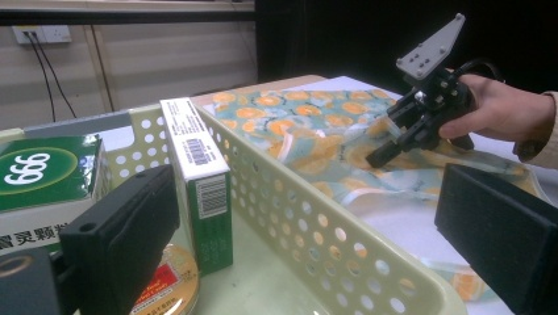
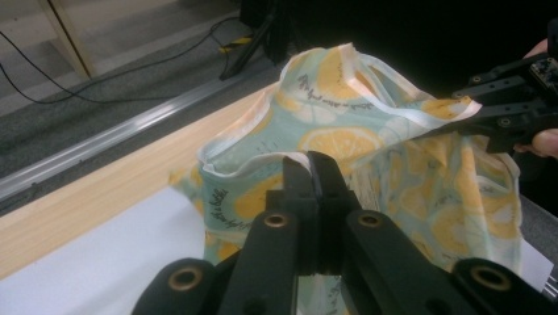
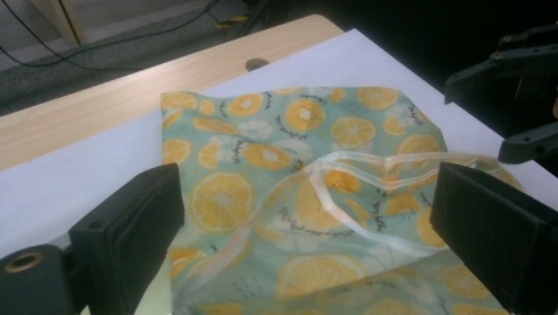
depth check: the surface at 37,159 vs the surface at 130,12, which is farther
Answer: That's the surface at 130,12.
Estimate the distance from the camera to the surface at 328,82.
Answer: It's about 49.3 cm away.
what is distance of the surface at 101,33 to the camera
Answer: Roughly 140.1 cm from the viewpoint.
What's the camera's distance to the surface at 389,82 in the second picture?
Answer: I'd say 21.5 cm.
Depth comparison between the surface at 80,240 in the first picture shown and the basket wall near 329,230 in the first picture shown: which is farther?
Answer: The basket wall near 329,230 in the first picture shown is the farther one.
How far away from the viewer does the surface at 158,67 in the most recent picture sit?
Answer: It's roughly 46.8 cm from the lens.
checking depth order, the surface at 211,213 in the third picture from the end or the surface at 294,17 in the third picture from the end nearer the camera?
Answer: Should be the surface at 211,213 in the third picture from the end.
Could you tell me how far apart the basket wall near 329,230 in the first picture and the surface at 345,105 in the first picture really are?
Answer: About 40.6 cm apart.
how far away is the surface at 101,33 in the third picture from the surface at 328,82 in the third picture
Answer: roughly 140.9 cm
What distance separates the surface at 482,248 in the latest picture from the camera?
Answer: Depth: 7.5 cm.
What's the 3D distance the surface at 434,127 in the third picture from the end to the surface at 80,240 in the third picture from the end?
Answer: It's about 34.7 cm.
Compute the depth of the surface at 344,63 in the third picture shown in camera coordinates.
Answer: 53.2 cm from the camera.
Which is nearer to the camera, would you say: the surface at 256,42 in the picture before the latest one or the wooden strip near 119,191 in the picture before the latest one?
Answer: That's the wooden strip near 119,191 in the picture before the latest one.
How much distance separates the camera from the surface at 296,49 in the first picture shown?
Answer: Somewhere near 151.9 cm.
